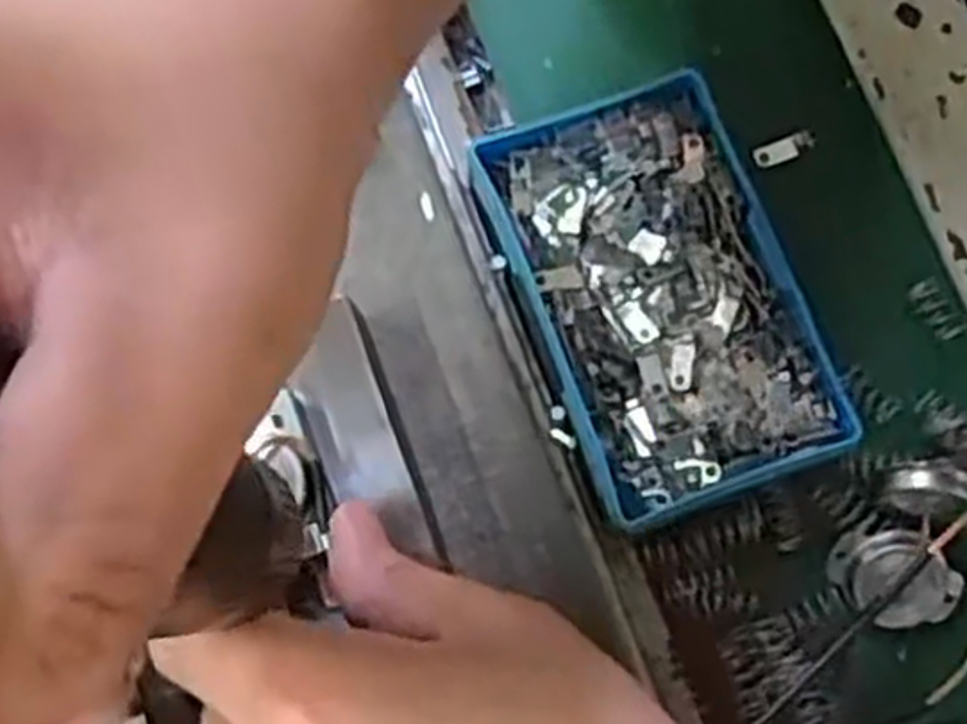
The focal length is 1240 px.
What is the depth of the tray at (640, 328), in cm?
34.3
